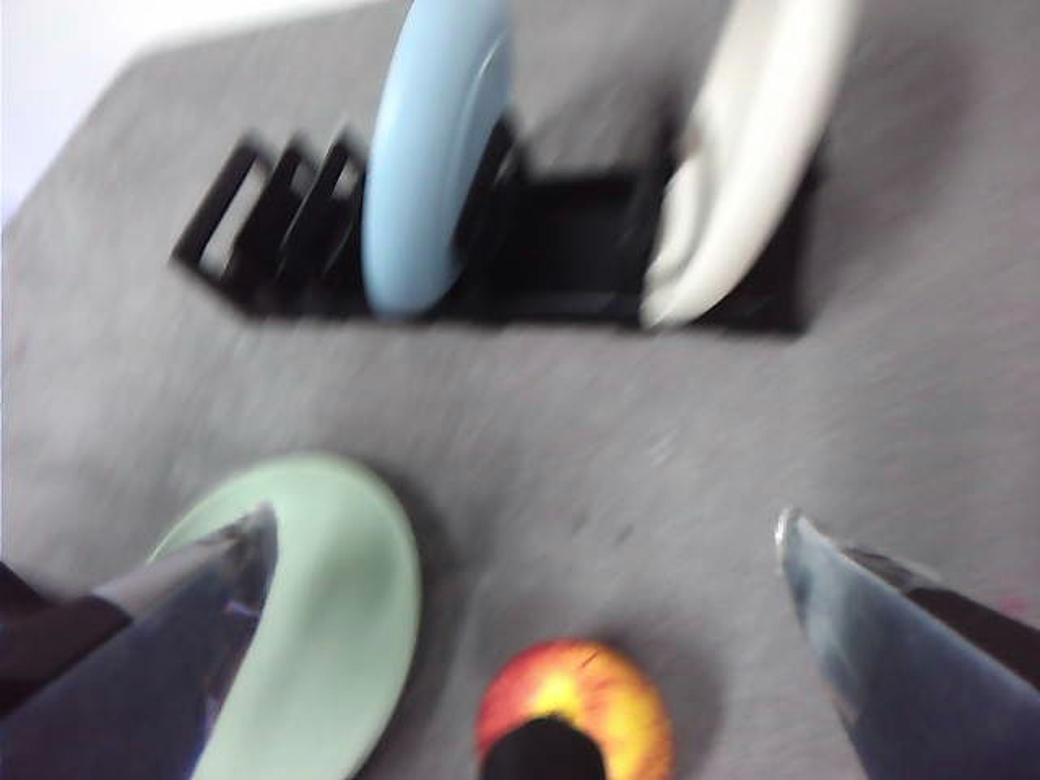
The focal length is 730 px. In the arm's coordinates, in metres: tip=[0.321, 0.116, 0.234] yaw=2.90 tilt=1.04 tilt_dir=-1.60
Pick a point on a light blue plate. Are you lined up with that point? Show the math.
Light blue plate: at (446, 93)
Where the gripper would land if lowered vertically: (707, 753)
Error right in the picture ≈ -0.058 m
Error up in the picture ≈ 0.240 m
Picture right, in the arm's axes = (cos(yaw), sin(yaw)) = (cos(2.90), sin(2.90)) = (-0.971, 0.239)
Picture up, in the arm's axes = (-sin(yaw), cos(yaw)) = (-0.239, -0.971)
Move = error right · picture right + error up · picture up = -0.058 · (-0.971, 0.239) + 0.240 · (-0.239, -0.971) = (-0.001, -0.247) m
Target = tip + move = (0.321, 0.116) + (-0.001, -0.247) = (0.320, -0.131) m
Distance to move = √((-0.001)² + (-0.247)²) = 0.247 m
Lined up (within 0.02 m)? 0.247 ≥ 0.02, so no
